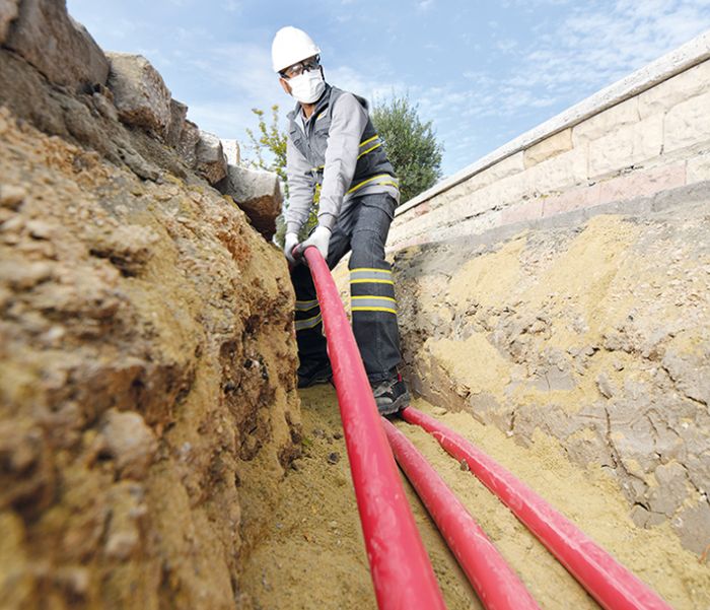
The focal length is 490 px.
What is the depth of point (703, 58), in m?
2.32
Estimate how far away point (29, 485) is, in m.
0.69
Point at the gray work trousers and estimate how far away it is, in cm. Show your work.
Location: (364, 290)
Endpoints: (366, 195), (368, 378)
Apparent size = sqrt((368 - 366)**2 + (378 - 195)**2) = 183 px
Physical size ~ 96.7 cm
Depth = focal length * physical size / apparent size = 490 * 96.7 / 183 = 258.9 cm
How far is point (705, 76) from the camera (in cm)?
233.3
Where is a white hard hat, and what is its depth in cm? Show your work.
Location: (291, 48)
Endpoints: (271, 58), (310, 38)
Apparent size = sqrt((310 - 271)**2 + (58 - 38)**2) = 44 px
Physical size ~ 24.6 cm
Depth = focal length * physical size / apparent size = 490 * 24.6 / 44 = 274.0 cm
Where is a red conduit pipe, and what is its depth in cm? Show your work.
Location: (374, 468)
Endpoints: (313, 249), (411, 608)
Apparent size = sqrt((411 - 313)**2 + (608 - 249)**2) = 372 px
Physical size ~ 86.5 cm
Depth = focal length * physical size / apparent size = 490 * 86.5 / 372 = 113.9 cm
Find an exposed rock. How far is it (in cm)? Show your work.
Location: (139, 92)
Endpoints: (117, 53), (164, 136)
Apparent size = sqrt((164 - 117)**2 + (136 - 53)**2) = 95 px
Physical size ~ 30.0 cm
Depth = focal length * physical size / apparent size = 490 * 30.0 / 95 = 154.7 cm
